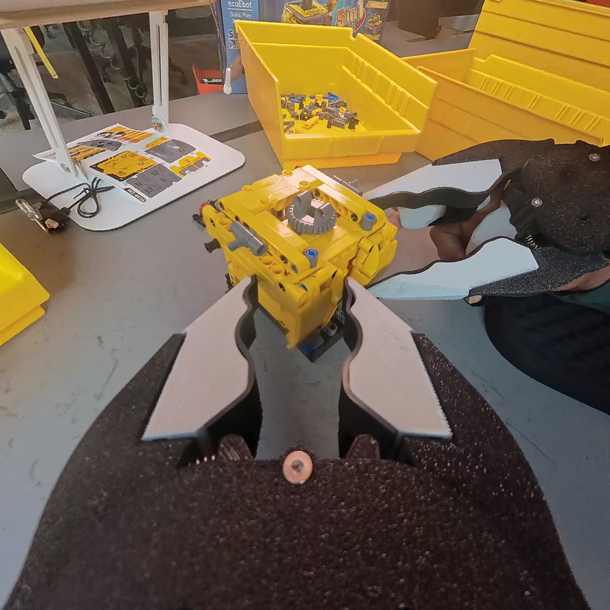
A string stretched from point (x=242, y=209) to point (x=450, y=65) would measure 55 cm.
In this image, the depth of point (x=504, y=494) is roughly 5 cm.
Checking point (x=438, y=282) against point (x=434, y=45), the farther from the camera turns out to be point (x=434, y=45).
The actual distance between point (x=268, y=106) and point (x=504, y=494) is close to 43 cm.
The depth of point (x=450, y=65) is 45 cm.
